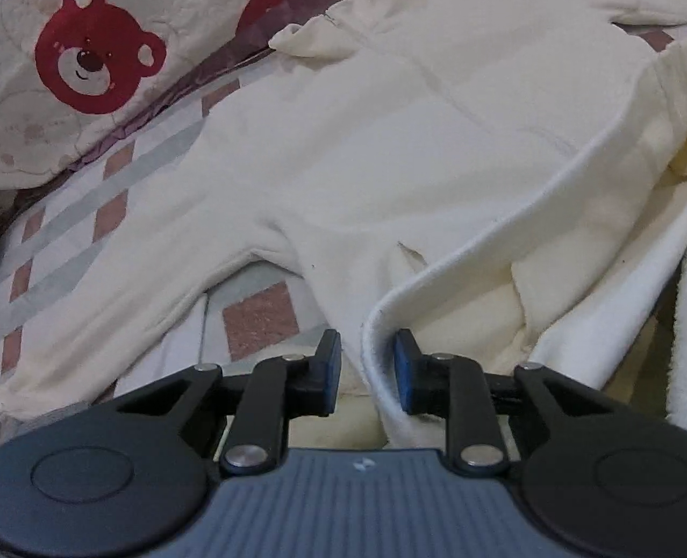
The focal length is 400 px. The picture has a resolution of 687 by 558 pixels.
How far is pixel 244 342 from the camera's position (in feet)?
1.139

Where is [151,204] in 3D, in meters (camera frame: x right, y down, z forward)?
(-0.252, -0.093, 0.477)

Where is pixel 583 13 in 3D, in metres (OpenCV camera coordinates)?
(0.311, -0.339, 0.366)

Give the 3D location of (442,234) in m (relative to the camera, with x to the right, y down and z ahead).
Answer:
(0.079, -0.035, 0.314)

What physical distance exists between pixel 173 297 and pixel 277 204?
147mm

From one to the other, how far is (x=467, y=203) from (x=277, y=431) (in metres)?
0.296

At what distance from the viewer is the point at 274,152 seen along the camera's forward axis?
0.426 m

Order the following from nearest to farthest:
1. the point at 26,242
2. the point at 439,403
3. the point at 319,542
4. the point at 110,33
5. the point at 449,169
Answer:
the point at 319,542 < the point at 439,403 < the point at 449,169 < the point at 110,33 < the point at 26,242

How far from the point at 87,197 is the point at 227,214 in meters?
0.340

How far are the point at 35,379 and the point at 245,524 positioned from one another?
54.4 cm

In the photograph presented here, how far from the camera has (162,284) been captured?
1.338 feet

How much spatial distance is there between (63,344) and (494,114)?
57.7 centimetres

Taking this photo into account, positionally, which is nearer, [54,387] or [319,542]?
[319,542]

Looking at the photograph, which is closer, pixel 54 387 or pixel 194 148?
pixel 54 387

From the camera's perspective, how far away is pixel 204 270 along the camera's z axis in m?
0.398

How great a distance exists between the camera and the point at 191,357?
353 millimetres

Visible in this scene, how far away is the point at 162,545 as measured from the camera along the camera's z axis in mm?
43

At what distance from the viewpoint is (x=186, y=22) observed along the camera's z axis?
1.675 feet

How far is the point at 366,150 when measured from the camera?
15.30 inches

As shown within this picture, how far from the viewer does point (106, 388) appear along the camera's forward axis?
36.8 cm

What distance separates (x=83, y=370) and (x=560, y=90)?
622 mm

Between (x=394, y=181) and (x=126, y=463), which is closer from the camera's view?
(x=126, y=463)

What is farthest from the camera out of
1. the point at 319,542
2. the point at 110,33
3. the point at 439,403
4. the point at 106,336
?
the point at 110,33
